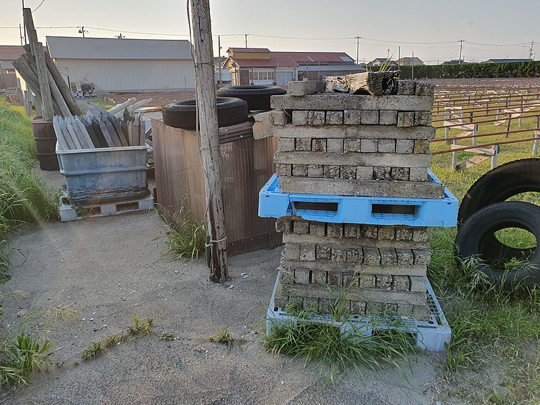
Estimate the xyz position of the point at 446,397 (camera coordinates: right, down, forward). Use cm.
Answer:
(115, 127, 278)

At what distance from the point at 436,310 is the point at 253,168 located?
99.6 inches

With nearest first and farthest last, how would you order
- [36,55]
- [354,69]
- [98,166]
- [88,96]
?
[98,166]
[36,55]
[88,96]
[354,69]

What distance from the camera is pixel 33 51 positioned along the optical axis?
980 centimetres

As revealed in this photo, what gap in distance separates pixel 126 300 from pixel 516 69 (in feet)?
147

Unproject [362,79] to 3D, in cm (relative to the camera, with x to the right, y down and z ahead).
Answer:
(66, -87, 303)

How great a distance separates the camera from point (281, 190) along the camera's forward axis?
127 inches

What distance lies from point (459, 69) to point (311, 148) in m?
47.6

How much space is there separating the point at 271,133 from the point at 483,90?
27753 mm

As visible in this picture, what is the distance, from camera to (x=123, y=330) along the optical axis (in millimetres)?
3564

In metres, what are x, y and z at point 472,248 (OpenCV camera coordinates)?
(1.93, 0.43, 4.05)

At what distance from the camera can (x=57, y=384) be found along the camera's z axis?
9.70 feet

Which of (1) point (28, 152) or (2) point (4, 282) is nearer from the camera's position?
(2) point (4, 282)

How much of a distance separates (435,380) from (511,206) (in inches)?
75.7

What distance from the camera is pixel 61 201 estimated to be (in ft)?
22.7

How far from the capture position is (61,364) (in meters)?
3.15

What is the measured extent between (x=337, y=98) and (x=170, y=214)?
390cm

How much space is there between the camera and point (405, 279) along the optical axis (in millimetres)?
3188

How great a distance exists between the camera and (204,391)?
2855 millimetres

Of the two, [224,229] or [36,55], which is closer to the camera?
[224,229]

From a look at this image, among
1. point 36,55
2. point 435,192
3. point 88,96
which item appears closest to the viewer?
point 435,192

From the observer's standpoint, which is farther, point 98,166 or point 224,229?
point 98,166

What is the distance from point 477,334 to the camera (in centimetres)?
334
